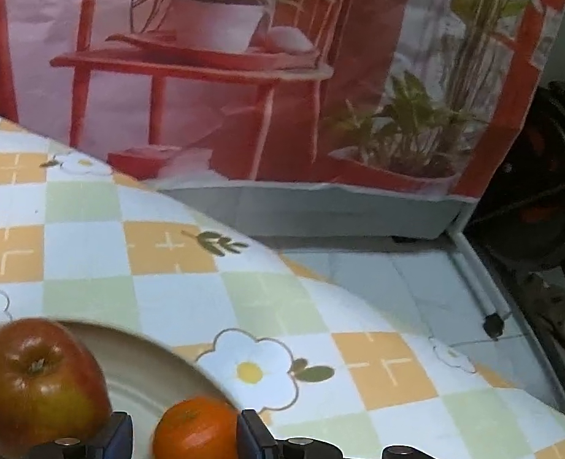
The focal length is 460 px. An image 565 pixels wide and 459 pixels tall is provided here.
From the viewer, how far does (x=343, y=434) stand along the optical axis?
0.729ft

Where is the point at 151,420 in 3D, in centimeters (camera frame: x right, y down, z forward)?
(-5.9, 8.7, 19.1)

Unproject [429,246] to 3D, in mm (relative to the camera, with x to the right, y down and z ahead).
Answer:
(414, 35, 1241)

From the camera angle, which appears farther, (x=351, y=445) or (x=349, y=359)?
(x=349, y=359)

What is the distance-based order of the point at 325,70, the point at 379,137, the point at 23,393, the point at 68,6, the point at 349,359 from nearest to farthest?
the point at 23,393 → the point at 349,359 → the point at 68,6 → the point at 325,70 → the point at 379,137

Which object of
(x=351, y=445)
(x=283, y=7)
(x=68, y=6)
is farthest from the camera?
(x=283, y=7)

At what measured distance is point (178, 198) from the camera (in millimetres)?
875

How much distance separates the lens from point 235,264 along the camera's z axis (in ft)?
0.997

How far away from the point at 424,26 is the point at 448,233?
1.997 ft

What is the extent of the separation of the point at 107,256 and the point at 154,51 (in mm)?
508

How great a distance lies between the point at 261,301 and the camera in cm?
28.3

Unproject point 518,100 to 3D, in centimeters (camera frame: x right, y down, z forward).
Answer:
(54.6, -31.1, 92.2)

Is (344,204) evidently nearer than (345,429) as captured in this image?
No

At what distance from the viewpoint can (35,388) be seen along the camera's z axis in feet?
0.461

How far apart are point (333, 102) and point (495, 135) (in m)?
0.429

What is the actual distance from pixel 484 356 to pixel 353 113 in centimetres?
62.7

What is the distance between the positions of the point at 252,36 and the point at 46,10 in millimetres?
323

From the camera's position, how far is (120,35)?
64.2 cm

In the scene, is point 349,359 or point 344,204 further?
point 344,204

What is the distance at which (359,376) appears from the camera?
0.256 metres

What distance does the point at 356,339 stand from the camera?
0.914ft

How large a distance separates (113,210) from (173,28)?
461 millimetres

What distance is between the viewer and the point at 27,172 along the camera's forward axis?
33.4 cm
